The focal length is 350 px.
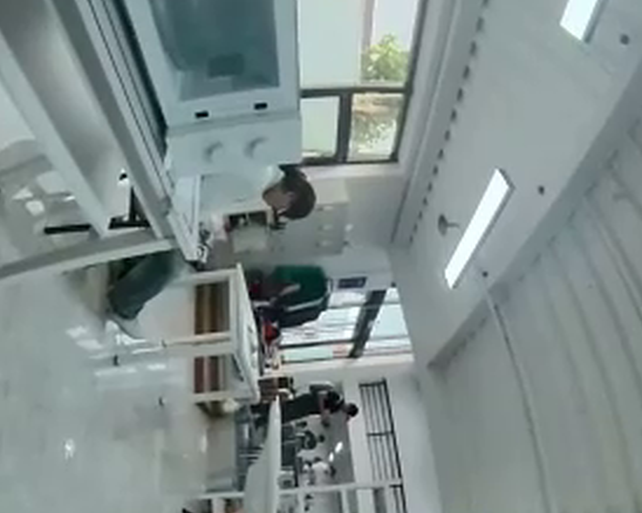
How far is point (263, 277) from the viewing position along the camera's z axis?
13.608ft

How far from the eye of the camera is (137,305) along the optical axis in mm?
1479

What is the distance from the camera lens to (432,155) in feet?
11.603

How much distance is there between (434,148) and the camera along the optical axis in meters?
3.475

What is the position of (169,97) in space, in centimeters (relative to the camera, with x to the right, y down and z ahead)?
(-21.6, -25.5, 52.7)

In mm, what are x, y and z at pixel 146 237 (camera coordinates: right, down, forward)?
(-343, -53, 676)

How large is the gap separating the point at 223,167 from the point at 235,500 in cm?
255.5

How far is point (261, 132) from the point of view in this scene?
57.5 cm

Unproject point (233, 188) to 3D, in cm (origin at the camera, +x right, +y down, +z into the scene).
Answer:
(-32.3, -26.6, 136.8)

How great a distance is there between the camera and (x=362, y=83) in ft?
10.665

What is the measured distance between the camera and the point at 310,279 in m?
4.224

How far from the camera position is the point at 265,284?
4.126 m

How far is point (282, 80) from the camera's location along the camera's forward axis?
548 millimetres
